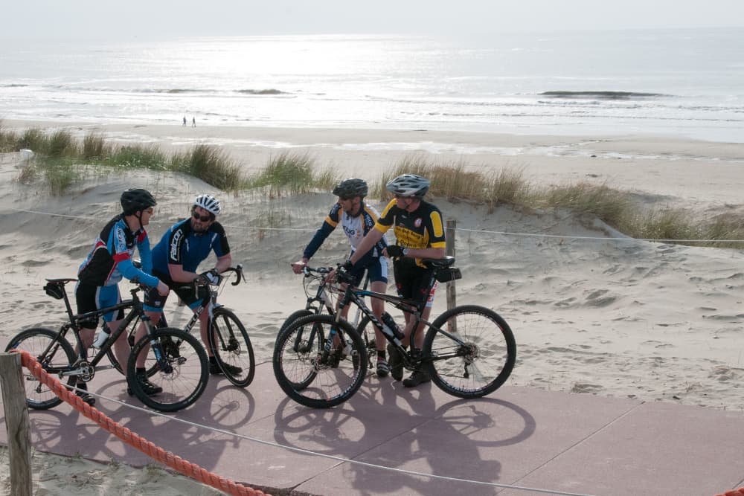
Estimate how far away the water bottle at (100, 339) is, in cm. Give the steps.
Endpoints: (108, 327), (95, 347)
Real size ≈ 18.0 cm
Size in the image = √((108 - 95)² + (347 - 327)²) = 24 px
Focal length ≈ 810 px
Depth = focal length · real size / size in the image = 810 · 18.0 / 24 = 607.5 cm
